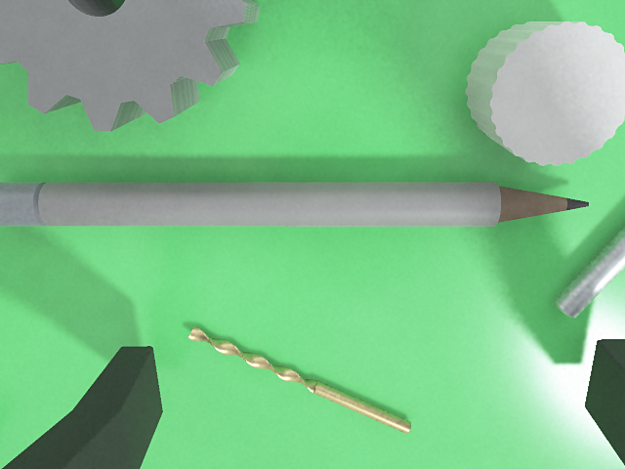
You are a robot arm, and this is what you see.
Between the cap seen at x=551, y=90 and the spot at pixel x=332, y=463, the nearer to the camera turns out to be the cap seen at x=551, y=90.
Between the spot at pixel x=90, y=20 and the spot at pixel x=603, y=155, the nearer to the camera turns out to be the spot at pixel x=90, y=20.
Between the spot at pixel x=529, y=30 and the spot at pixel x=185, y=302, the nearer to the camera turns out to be the spot at pixel x=529, y=30.
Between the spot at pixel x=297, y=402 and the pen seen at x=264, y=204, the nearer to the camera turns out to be the pen seen at x=264, y=204.
